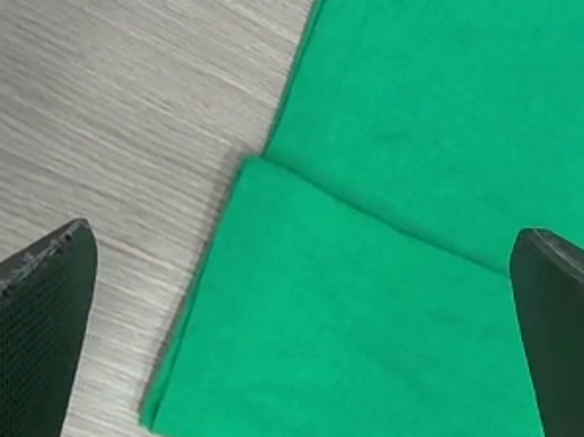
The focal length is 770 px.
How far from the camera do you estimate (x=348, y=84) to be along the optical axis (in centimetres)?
34.0

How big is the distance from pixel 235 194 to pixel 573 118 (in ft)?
0.552

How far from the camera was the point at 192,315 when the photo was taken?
13.12 inches

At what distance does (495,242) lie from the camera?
0.360 m

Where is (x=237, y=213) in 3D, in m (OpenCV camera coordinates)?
(-0.023, -0.003, 0.333)

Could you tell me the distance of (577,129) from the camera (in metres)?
0.364

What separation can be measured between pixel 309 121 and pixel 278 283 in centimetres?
7.2

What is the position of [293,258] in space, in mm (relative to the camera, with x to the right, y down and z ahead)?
(1, 17, 340)

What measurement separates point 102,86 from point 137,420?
0.462 feet

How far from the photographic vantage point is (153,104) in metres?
0.324

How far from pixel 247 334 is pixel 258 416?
0.036 m

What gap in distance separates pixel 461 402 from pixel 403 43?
16.7 centimetres

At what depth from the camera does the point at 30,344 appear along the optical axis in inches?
4.61

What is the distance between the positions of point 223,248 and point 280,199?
3.2 cm

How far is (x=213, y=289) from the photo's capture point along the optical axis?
33.4cm

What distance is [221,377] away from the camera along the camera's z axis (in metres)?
0.337

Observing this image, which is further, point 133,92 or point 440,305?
point 440,305

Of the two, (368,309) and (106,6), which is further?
(368,309)

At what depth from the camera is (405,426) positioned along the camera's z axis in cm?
35.2

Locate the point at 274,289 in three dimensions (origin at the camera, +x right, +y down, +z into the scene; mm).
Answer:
(-7, 30, 339)

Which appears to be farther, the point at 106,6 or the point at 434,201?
the point at 434,201
